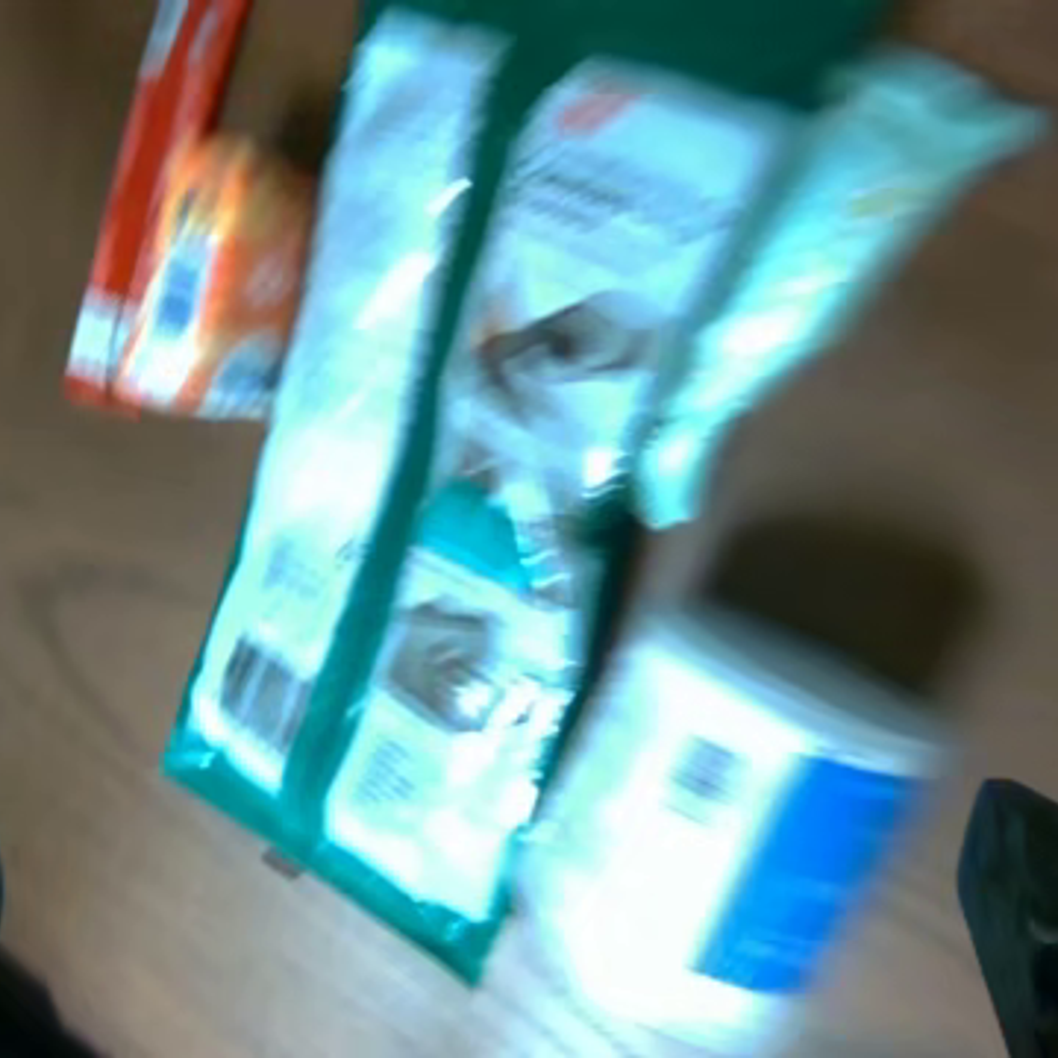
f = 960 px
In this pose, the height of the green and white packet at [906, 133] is 3.8 cm.
